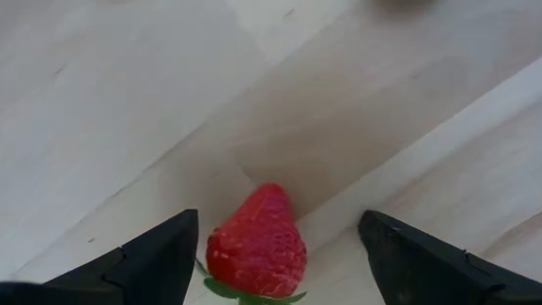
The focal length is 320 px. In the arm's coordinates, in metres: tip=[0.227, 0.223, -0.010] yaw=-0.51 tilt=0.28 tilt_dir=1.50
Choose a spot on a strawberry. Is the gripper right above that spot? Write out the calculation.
Strawberry: at (258, 250)
Going straight down, the gripper lands at: (283, 226)
Gap right in the picture ≈ -0.007 m
Gap up in the picture ≈ -0.002 m
Picture right, in the arm's axes = (cos(yaw), sin(yaw)) = (cos(-0.51), sin(-0.51)) = (0.873, -0.488)
Picture up, in the arm's axes = (-sin(yaw), cos(yaw)) = (0.488, 0.873)
Move = gap right * picture right + gap up * picture up = -0.007 * (0.873, -0.488) + (-0.002) * (0.488, 0.873) = (-0.007, 0.002) m
New position = tip + move = (0.227, 0.223) + (-0.007, 0.002) = (0.220, 0.225) m
Distance to move = sqrt((-0.007)^2 + 0.002^2) = 0.007 m
Lined up (within 0.02 m)? 0.007 < 0.02, so yes
